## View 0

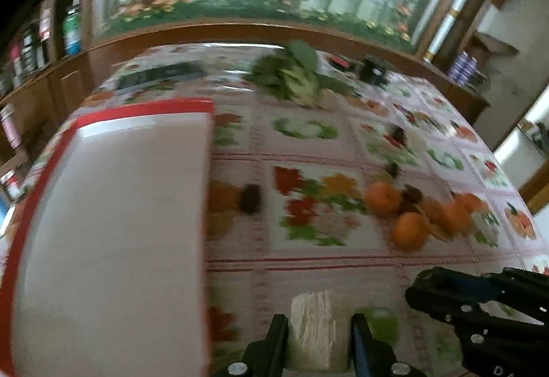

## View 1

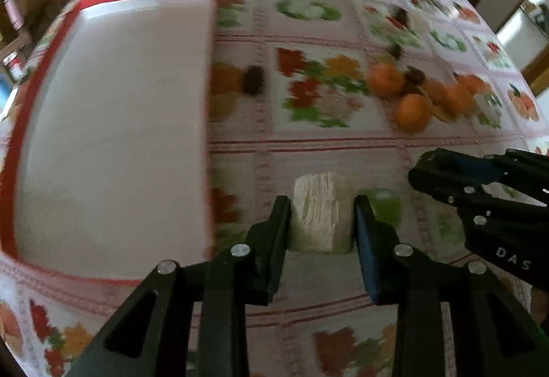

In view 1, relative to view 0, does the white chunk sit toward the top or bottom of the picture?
top
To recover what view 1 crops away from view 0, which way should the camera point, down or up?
up
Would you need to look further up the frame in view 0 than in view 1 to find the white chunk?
no
